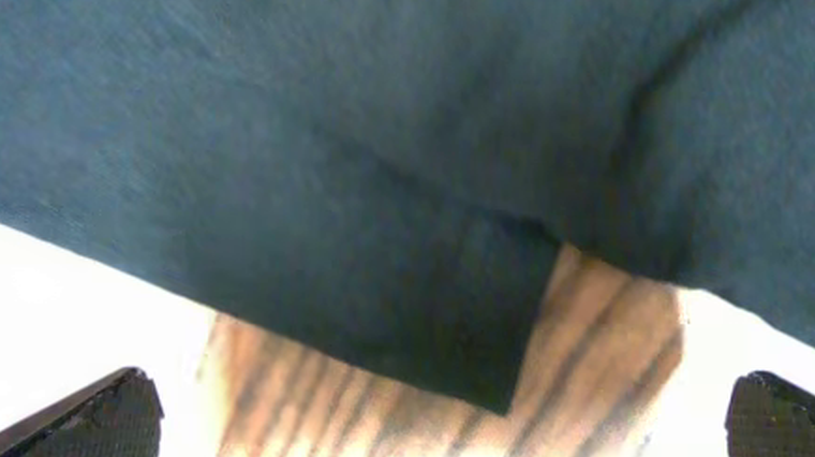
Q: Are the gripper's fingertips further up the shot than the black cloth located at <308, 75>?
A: No.
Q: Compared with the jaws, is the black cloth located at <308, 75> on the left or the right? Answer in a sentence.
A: To reach the black cloth located at <308, 75>, the hand has to go left.
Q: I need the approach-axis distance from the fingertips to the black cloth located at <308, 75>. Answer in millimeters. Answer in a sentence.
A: Looking down the gripper's axis, the fingertips are behind the black cloth located at <308, 75> by 35 mm.
